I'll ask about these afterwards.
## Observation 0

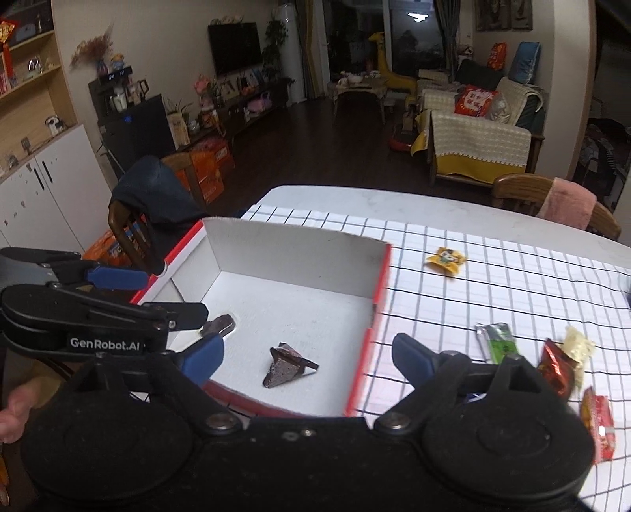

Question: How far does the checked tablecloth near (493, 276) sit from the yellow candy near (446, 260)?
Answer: 0.1 metres

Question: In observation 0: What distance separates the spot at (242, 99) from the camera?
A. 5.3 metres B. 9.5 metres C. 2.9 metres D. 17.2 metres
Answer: C

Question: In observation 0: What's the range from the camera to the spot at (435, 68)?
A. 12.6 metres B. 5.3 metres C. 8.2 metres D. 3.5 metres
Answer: D

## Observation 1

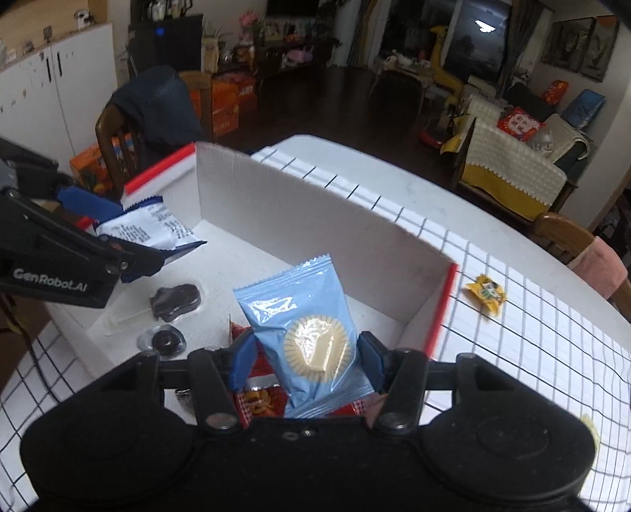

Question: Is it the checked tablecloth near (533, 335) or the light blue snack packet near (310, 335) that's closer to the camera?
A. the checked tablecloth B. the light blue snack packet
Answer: B

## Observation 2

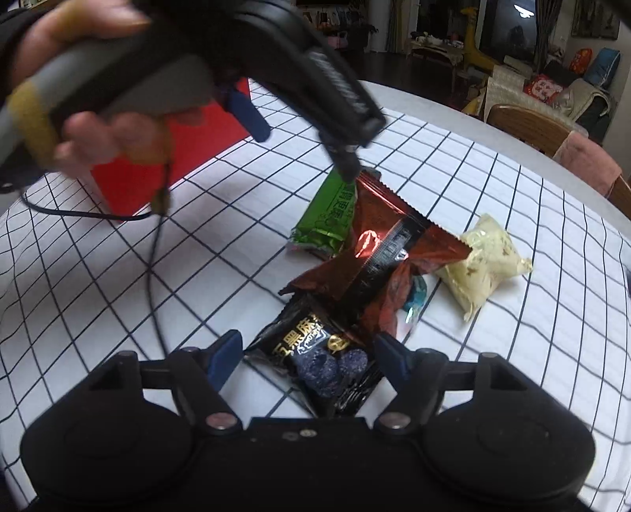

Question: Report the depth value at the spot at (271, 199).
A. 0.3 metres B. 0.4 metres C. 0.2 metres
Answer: A

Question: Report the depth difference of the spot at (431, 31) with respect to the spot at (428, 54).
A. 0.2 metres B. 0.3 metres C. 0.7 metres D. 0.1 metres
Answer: C

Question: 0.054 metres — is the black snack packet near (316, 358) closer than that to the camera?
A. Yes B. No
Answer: B

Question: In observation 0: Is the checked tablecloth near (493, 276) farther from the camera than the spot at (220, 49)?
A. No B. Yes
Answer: A

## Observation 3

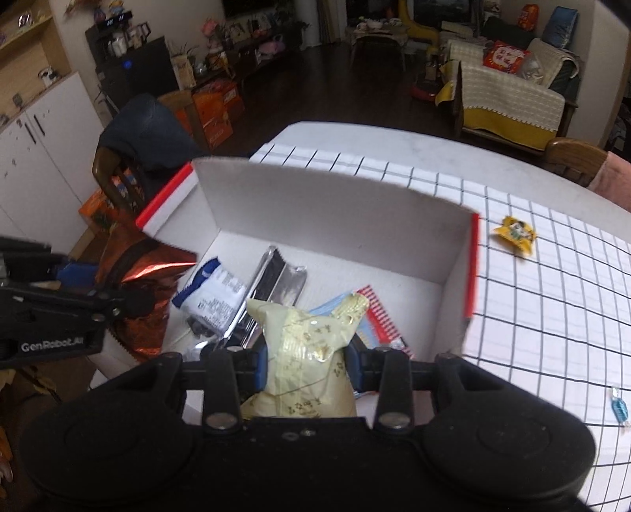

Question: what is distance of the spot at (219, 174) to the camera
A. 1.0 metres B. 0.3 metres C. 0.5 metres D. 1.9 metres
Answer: B

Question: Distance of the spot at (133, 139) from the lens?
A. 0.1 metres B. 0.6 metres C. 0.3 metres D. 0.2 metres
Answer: B

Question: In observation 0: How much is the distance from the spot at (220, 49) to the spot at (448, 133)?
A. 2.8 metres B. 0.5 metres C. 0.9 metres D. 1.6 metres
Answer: A

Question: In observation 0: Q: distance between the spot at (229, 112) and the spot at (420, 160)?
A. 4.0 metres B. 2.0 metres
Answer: B

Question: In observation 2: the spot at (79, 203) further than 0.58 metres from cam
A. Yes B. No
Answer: B

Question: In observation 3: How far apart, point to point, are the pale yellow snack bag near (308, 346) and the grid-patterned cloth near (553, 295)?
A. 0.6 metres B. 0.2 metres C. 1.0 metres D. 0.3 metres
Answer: D

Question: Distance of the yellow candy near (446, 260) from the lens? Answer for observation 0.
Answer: 0.4 metres

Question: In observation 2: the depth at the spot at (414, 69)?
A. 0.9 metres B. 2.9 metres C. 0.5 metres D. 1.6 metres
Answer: B

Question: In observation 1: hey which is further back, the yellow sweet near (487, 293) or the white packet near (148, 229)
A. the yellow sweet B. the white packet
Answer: A

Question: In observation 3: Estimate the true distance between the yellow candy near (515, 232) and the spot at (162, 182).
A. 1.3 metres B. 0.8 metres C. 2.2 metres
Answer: B

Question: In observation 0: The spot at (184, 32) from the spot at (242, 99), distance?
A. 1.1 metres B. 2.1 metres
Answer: A

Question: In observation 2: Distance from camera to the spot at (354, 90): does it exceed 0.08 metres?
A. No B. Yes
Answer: B

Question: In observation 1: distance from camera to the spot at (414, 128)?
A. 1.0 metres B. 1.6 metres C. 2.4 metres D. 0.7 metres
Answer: C

